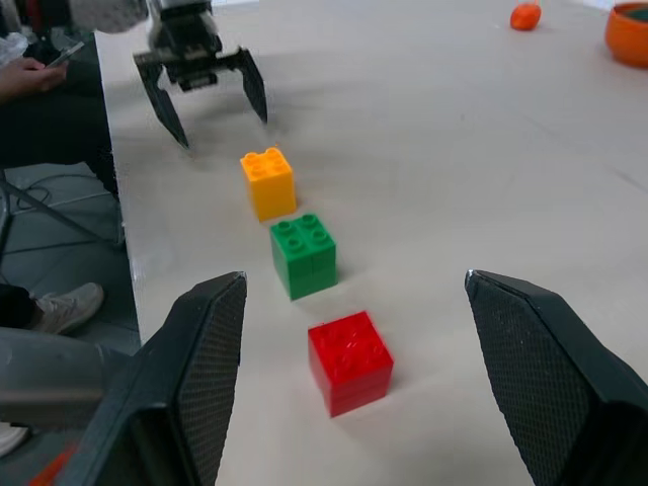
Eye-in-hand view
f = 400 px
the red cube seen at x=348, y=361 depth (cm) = 17.4
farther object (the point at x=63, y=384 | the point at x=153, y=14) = point at x=63, y=384
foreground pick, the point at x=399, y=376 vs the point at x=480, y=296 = point at x=480, y=296
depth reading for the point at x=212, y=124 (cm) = 39.4
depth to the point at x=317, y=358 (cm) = 18.1
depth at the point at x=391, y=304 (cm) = 23.8
